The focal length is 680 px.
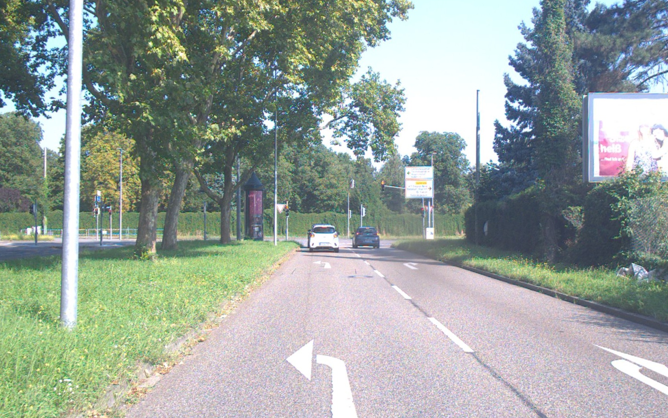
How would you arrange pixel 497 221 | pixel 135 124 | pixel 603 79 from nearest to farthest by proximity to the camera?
pixel 135 124 < pixel 603 79 < pixel 497 221

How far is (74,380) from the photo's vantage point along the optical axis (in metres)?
5.13

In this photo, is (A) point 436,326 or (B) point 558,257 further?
(B) point 558,257

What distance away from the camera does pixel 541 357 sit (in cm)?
789

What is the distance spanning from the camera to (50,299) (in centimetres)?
888

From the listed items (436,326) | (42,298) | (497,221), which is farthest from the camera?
(497,221)

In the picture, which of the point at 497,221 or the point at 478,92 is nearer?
the point at 497,221

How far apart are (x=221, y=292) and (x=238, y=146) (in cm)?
3004

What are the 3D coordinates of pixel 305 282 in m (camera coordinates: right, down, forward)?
(-0.76, 1.85, 17.84)

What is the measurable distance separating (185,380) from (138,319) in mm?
2024

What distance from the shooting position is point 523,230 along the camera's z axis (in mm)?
29772

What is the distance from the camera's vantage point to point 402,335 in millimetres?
9202

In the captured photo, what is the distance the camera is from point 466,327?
10.1 meters

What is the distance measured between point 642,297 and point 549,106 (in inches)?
531

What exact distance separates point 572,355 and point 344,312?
4480mm

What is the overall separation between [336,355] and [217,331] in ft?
7.65

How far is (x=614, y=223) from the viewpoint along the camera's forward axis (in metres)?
19.4

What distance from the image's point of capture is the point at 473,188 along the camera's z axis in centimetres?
4381

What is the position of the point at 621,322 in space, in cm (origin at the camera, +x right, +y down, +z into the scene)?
(463, 174, 1086)

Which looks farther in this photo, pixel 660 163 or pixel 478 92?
pixel 478 92

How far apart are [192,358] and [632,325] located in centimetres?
702

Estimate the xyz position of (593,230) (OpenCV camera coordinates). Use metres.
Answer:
(7.82, 0.62, 20.39)

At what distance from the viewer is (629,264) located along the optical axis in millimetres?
17539
